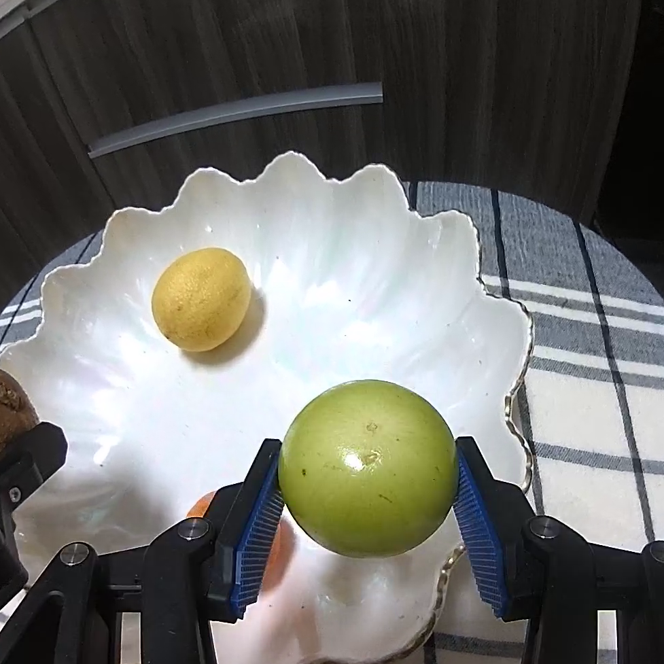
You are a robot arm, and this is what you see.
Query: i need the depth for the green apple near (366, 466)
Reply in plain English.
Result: The green apple near (366, 466) sits about 8.8 cm away.
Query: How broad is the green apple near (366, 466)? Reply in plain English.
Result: Around 4.3 cm across.
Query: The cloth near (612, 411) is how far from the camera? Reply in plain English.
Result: About 20.1 cm.
